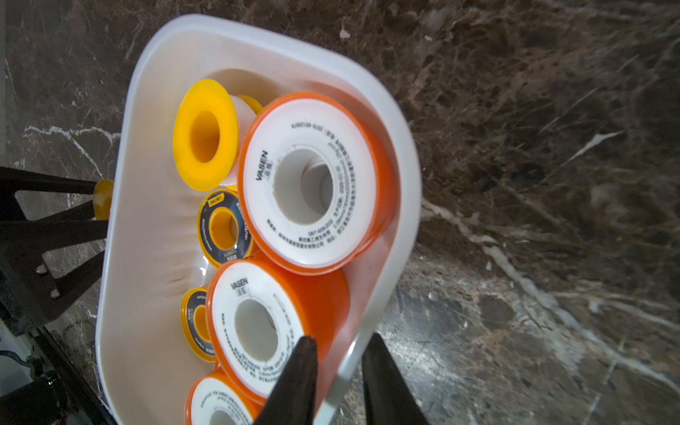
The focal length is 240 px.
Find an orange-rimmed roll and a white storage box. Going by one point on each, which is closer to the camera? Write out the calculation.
Orange-rimmed roll: pixel (303, 220), depth: about 10.7 cm
White storage box: pixel (145, 369), depth: about 18.4 cm
Compare the depths: 10.7 < 18.4
Closer to the camera: orange-rimmed roll
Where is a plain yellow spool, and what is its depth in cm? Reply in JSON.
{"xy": [206, 121], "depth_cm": 13.6}
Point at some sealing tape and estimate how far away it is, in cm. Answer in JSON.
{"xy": [216, 399], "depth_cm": 13.9}
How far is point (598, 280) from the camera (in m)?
0.107
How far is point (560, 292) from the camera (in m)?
0.113
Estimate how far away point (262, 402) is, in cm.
12.0
